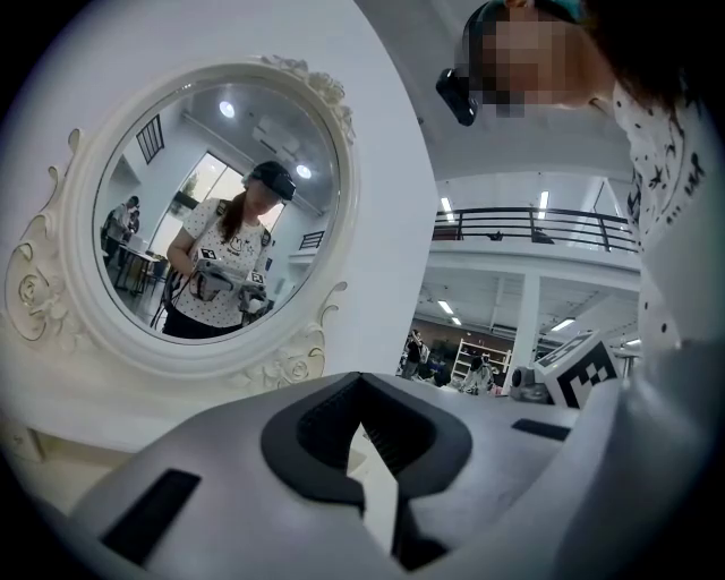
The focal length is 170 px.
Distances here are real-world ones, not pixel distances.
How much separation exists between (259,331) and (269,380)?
10.8 centimetres

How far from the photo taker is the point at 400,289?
0.702 meters

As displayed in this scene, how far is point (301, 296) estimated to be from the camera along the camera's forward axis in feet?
1.104

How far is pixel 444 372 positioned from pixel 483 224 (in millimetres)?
4370

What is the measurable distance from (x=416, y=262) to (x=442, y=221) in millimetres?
2966

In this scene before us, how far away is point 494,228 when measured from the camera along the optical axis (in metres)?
2.658

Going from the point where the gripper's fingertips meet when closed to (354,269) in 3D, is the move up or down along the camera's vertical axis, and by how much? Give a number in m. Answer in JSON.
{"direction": "up", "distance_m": 0.108}

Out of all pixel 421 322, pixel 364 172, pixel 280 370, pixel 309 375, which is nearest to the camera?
pixel 280 370

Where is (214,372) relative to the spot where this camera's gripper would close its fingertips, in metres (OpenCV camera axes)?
(-0.249, 0.082, 0.103)

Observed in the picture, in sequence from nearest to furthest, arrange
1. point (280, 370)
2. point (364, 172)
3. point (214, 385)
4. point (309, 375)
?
point (214, 385) < point (280, 370) < point (309, 375) < point (364, 172)

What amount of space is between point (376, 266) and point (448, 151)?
434.1 cm

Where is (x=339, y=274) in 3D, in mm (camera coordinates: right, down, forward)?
(-52, -35, 392)

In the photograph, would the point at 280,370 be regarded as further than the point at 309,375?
No

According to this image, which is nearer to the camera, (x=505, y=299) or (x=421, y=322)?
(x=505, y=299)

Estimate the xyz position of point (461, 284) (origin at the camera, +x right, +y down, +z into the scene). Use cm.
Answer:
(204.7, -10.1, 323.5)

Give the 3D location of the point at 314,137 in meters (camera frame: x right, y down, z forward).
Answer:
(-0.115, -0.367, 0.325)

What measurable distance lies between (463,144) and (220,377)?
4.769 meters

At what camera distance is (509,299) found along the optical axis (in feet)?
9.748

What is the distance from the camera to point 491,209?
2.675 metres

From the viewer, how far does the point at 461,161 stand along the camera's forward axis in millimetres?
3020

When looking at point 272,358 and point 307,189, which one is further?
point 307,189

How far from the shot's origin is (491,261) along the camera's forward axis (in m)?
2.228

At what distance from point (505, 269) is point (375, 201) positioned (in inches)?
102.52

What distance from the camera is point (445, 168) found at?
3339mm

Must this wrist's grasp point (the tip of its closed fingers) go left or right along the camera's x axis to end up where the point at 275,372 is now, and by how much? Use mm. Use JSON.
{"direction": "left", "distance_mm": 182}

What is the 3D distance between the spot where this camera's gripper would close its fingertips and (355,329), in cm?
38.5

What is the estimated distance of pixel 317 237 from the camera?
382 mm
